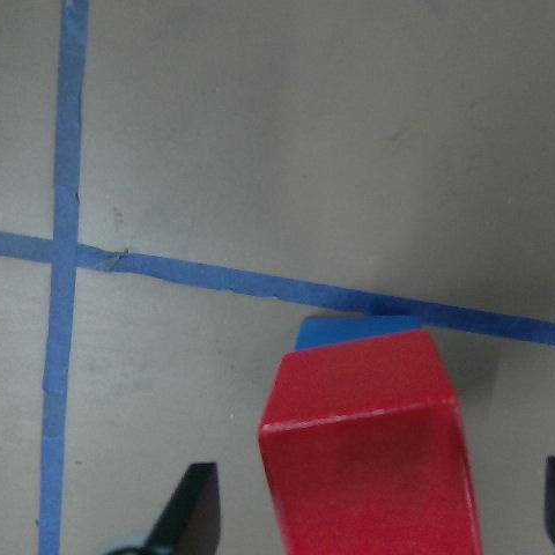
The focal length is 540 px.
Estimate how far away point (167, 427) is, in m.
0.235
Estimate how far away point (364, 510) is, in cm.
13.2
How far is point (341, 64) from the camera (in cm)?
20.0
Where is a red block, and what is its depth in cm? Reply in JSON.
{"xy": [363, 438], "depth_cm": 12.8}
